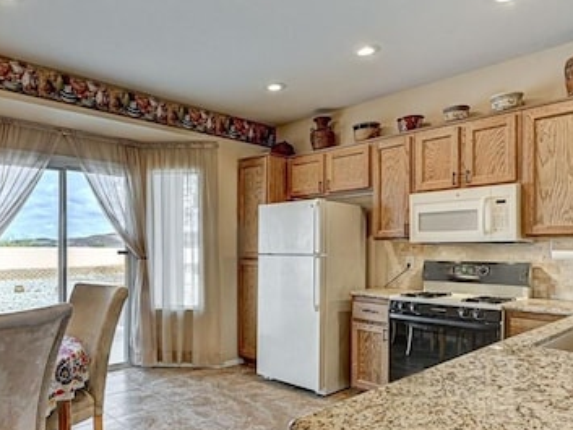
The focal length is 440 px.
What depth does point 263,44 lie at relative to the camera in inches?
120

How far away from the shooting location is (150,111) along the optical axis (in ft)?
12.8

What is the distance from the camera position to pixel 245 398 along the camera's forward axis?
3.53m

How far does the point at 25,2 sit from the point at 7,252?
7.02ft

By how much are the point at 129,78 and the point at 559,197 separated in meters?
3.20

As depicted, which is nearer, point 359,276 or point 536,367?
point 536,367

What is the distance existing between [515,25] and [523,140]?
0.74 m

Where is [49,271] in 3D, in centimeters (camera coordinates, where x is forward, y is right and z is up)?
(379, -223, -53)

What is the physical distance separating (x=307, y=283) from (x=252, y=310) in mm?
1065

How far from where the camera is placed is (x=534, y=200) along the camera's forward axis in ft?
10.6

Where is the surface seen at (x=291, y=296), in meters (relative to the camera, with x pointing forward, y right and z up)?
(3.84, 0.02, -0.72)

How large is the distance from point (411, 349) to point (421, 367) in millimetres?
139

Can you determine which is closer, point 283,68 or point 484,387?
point 484,387

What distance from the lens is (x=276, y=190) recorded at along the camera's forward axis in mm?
4493

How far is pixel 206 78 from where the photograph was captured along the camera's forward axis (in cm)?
360

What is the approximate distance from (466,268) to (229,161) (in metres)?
2.44

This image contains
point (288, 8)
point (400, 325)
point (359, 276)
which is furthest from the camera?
point (359, 276)

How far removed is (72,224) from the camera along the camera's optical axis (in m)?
3.97

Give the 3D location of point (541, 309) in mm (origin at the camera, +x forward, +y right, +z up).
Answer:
(2944, 1528, -592)

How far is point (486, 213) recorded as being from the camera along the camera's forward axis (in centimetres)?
331

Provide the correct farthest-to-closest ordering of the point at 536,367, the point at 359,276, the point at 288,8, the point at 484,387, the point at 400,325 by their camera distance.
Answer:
the point at 359,276
the point at 400,325
the point at 288,8
the point at 536,367
the point at 484,387

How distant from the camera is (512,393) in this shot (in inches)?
42.1

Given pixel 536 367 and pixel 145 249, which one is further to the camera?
pixel 145 249
